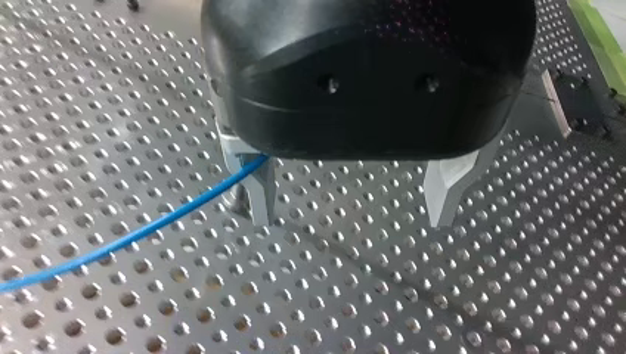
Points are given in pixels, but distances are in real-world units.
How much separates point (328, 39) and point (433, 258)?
256 mm

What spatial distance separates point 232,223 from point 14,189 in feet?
0.41

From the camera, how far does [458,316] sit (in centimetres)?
28.3

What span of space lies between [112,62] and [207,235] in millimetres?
164

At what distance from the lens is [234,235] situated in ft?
0.91

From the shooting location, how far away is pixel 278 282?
26.5 cm

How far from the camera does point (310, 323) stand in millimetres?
255

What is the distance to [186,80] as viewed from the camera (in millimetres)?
351

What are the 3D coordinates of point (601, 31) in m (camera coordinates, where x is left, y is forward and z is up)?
(-0.385, 0.607, 0.210)

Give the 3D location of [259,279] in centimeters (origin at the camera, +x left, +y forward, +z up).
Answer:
(3.4, 26.4, -5.5)

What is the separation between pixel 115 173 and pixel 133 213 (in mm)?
32

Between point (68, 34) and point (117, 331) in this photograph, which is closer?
point (117, 331)

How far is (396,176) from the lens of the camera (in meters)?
0.34

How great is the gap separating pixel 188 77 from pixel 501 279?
0.28 metres

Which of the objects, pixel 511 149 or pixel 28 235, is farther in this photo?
pixel 511 149

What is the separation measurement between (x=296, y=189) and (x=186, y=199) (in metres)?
0.07

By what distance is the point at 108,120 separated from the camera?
0.31m

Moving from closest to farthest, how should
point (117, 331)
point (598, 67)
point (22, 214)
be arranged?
1. point (117, 331)
2. point (22, 214)
3. point (598, 67)

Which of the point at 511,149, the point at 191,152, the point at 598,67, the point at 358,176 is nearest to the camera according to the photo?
the point at 191,152

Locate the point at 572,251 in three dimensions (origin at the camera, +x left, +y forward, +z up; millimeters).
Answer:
(-193, 341, -49)

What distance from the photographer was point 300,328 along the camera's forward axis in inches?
9.93

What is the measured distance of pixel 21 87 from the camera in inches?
11.98
